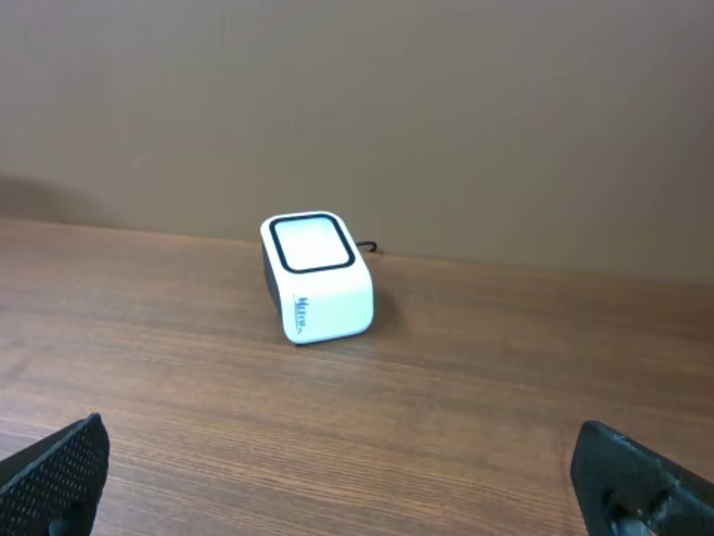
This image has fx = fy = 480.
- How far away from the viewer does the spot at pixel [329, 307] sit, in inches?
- 17.4in
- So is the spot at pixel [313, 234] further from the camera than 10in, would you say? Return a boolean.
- true
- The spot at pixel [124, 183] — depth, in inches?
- 26.5in
